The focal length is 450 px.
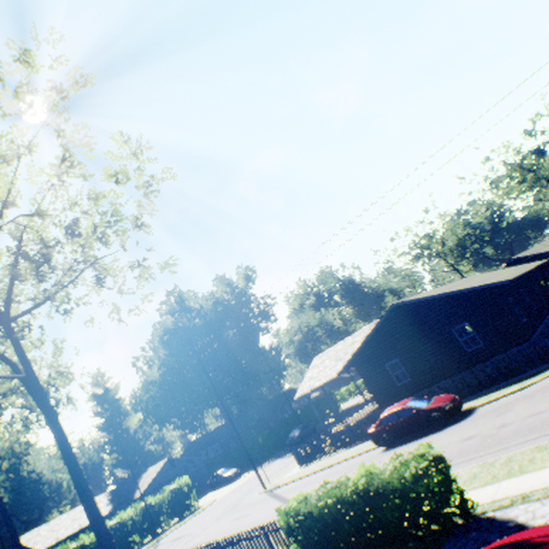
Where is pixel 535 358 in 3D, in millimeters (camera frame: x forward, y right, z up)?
(27444, 14277, -4715)

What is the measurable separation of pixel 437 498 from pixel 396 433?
13797 millimetres

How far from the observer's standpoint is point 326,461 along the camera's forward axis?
29.6 metres

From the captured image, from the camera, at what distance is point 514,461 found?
13.5m

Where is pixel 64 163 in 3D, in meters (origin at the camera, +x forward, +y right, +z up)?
(19.93, -9.75, 5.10)

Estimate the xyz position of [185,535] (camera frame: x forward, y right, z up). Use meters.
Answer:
(30.57, -6.33, -18.12)

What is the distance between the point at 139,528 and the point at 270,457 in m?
20.0

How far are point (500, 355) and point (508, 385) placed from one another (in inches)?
172

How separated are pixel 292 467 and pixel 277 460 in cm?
1264

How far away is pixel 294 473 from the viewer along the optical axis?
1262 inches

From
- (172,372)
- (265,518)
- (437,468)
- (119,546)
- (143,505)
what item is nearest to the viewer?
(437,468)

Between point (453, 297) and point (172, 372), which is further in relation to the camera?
point (172, 372)

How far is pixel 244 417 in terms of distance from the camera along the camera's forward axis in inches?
3072

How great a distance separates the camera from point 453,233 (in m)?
82.6

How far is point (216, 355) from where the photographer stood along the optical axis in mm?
74963

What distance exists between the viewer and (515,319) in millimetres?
28360

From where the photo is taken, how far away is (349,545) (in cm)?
1262

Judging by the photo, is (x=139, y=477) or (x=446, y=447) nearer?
(x=446, y=447)

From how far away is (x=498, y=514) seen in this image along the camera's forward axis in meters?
11.0

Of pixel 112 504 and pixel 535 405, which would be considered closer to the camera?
pixel 535 405

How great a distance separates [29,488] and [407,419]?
70.6 m

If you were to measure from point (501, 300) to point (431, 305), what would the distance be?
3.74 meters

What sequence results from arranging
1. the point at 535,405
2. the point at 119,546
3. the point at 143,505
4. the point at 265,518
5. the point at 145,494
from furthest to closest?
the point at 145,494 > the point at 143,505 > the point at 119,546 > the point at 265,518 > the point at 535,405
